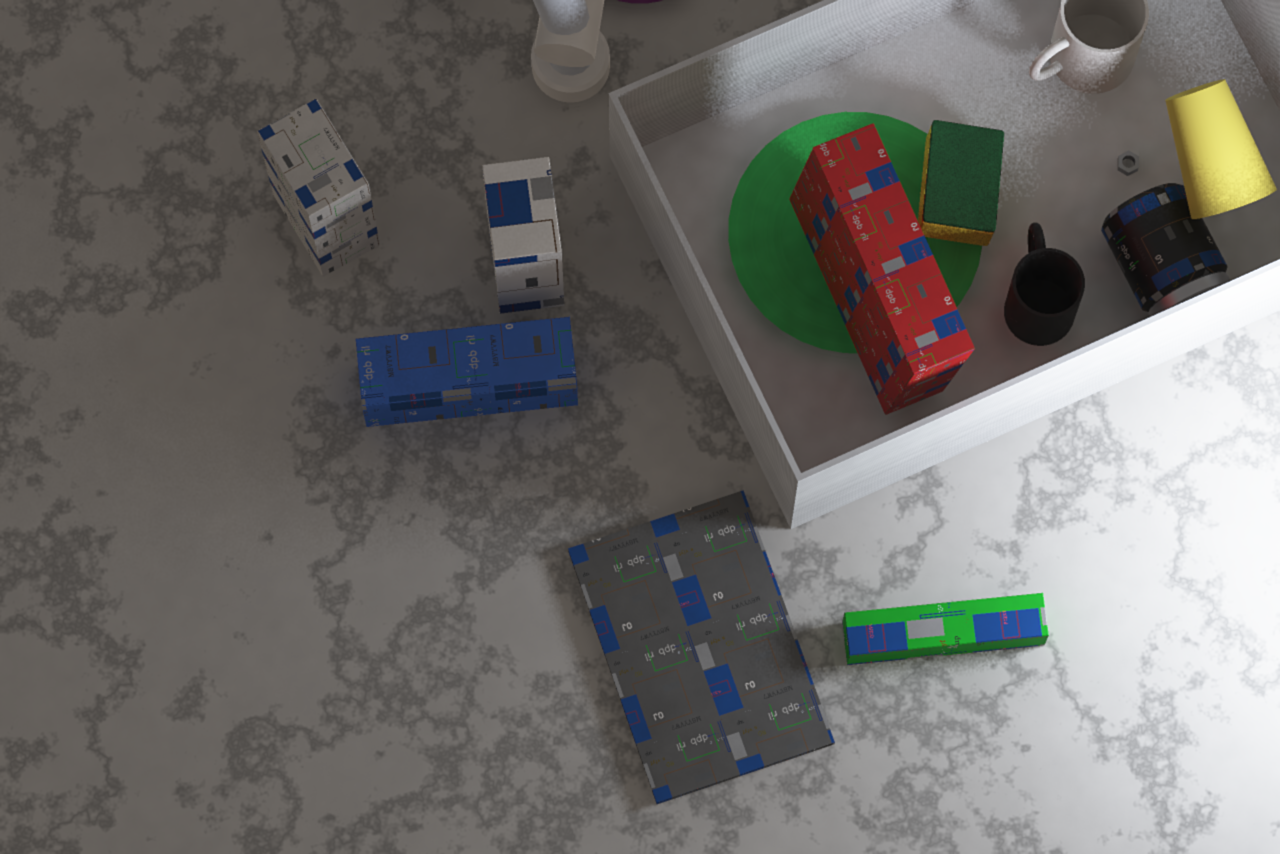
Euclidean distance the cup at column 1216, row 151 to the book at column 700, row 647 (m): 0.6
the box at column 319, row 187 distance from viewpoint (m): 3.7
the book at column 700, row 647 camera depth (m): 3.8
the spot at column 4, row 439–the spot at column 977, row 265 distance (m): 0.9
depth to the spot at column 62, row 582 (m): 3.8
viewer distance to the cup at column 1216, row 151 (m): 3.8
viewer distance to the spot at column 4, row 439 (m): 3.8
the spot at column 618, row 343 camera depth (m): 3.9
